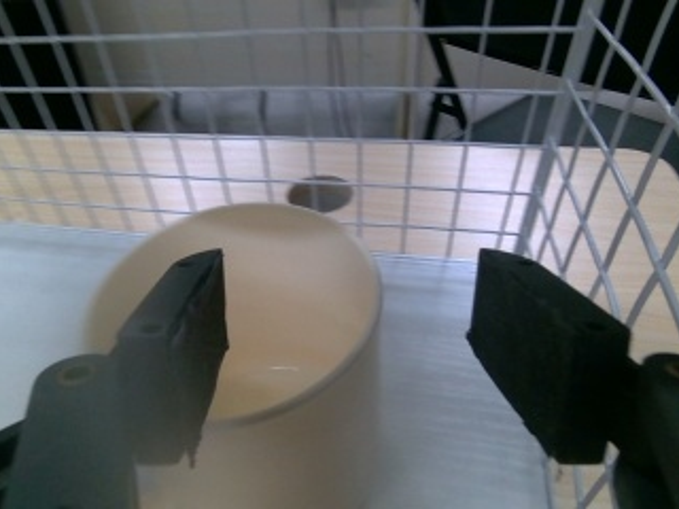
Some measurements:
The distance from the camera to the point at [395, 151] is 387 mm.
The distance from the camera to the point at [472, 471] is 178 mm.
Comparing the point at [518, 452] with the point at [185, 45], the object at greater depth is the point at [185, 45].
In this image, the point at [162, 54] is behind the point at [385, 484] by roughly 1643 mm.
Straight-line distance, the point at [185, 45] to the point at [518, 452]: 1971 mm.
From the viewpoint of this photo, the point at [525, 437] is 188 mm away.
